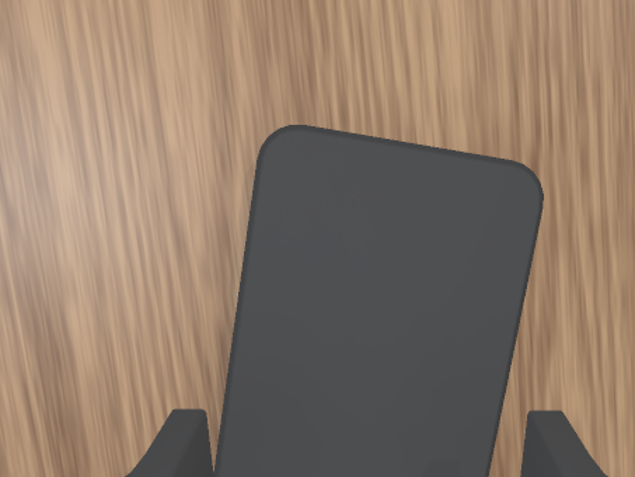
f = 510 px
Input: Please report the distance between the lens and the phone at [366, 371]. Report lengths in cm. Tell me briefly.
Output: I'd estimate 13.4 cm.
Input: Determine whether the spot at [224, 178] is positioned at a distance of less than 30 cm from the camera. True or false?
Output: True
Input: Need depth of the spot at [440, 431] from the camera. Report lengths in cm. Tell me briefly.
Output: 13.3 cm, roughly.
Input: Quick one: depth of the spot at [275, 264] in cm? Tell me briefly.
Output: Its depth is about 13.3 cm.
